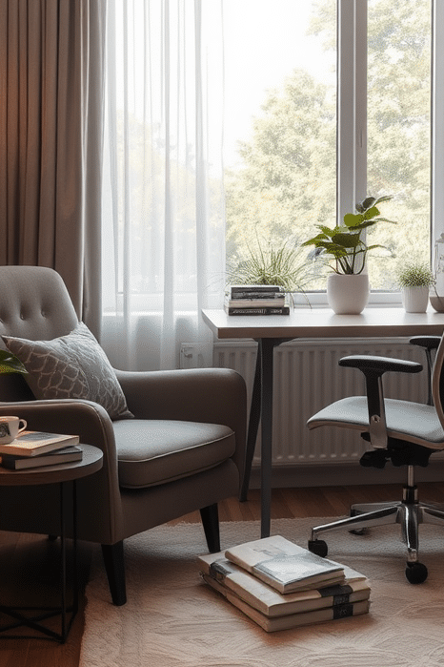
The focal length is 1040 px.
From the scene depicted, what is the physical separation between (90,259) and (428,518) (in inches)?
62.8

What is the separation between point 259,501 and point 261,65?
5.90 ft

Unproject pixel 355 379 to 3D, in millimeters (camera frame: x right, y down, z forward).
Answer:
(546, 184, 4238)

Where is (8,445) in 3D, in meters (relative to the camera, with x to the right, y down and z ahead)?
(-0.53, 0.27, 2.63)

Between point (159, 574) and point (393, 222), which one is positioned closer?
point (159, 574)

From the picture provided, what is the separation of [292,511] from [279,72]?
71.5 inches

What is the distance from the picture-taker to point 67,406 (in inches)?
112

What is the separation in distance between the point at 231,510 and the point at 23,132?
5.38 ft

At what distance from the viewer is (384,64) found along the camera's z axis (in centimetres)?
442

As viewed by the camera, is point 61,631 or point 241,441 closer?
point 61,631

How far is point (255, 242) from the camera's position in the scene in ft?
14.3

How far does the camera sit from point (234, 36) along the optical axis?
4.32 meters

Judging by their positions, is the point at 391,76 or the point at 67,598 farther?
the point at 391,76

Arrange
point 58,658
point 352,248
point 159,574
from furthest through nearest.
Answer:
1. point 352,248
2. point 159,574
3. point 58,658

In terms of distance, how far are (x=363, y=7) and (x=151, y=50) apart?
0.96m

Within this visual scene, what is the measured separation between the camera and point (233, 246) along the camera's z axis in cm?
435

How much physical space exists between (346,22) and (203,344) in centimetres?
150

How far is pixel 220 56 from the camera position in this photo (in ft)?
13.5

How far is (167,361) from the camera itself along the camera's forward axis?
13.6 ft

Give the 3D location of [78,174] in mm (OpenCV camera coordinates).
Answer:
(-548, -611, 3994)

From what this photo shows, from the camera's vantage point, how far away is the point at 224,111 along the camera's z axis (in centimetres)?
418

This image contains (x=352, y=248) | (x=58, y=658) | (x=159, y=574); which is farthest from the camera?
(x=352, y=248)

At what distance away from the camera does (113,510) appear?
9.34 ft
